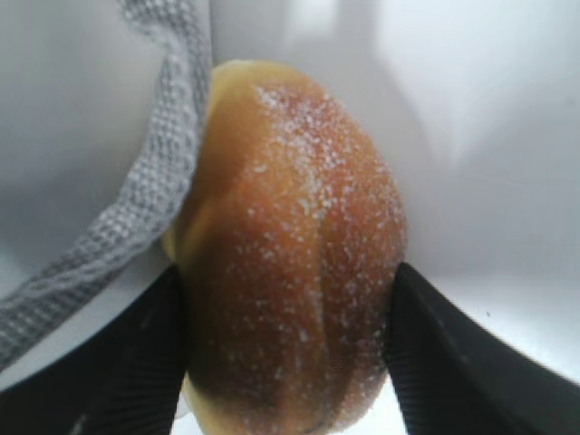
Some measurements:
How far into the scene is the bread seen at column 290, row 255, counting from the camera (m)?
0.088 m.
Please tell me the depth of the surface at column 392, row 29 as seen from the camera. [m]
0.124 m.
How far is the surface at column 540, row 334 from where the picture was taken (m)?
0.116 m.
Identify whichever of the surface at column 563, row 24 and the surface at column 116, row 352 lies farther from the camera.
The surface at column 563, row 24.
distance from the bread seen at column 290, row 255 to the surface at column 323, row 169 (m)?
0.020 m.
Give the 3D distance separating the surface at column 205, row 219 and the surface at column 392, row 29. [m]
0.076 m.
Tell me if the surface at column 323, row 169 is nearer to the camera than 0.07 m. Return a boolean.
False
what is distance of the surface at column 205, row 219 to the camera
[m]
0.092 m.
